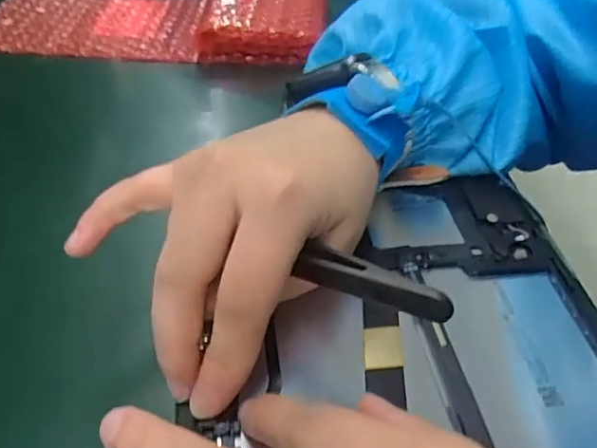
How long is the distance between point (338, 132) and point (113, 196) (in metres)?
0.088

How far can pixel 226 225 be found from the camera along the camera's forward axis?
173mm

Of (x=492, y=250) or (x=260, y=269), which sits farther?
(x=492, y=250)

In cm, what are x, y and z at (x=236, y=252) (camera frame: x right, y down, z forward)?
(-2.0, 0.9, 17.1)

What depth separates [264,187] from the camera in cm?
17.3

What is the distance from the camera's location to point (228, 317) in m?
0.168

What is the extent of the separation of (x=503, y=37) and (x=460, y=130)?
0.053 meters

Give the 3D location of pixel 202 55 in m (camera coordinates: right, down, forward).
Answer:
(-0.072, -0.124, 0.417)

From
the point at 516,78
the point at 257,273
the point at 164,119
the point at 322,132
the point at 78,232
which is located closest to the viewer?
the point at 257,273

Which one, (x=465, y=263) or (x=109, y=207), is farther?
(x=465, y=263)

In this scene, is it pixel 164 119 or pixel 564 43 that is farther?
pixel 164 119

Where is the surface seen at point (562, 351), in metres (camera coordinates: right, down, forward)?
(0.139, 0.068, 0.297)

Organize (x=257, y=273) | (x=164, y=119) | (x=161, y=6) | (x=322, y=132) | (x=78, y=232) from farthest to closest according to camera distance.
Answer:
(x=161, y=6) → (x=164, y=119) → (x=322, y=132) → (x=78, y=232) → (x=257, y=273)

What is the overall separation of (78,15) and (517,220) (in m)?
0.389

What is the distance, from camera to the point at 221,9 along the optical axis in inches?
16.63

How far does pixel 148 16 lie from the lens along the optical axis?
45.8 centimetres

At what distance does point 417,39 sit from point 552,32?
0.235 feet

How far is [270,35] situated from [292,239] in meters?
0.273

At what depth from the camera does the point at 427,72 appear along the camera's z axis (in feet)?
0.853

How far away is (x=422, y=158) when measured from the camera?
268 millimetres

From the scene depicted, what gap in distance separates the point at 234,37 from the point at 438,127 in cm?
20.7

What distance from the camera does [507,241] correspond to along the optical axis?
24.2cm

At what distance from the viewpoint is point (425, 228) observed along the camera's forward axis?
0.823ft
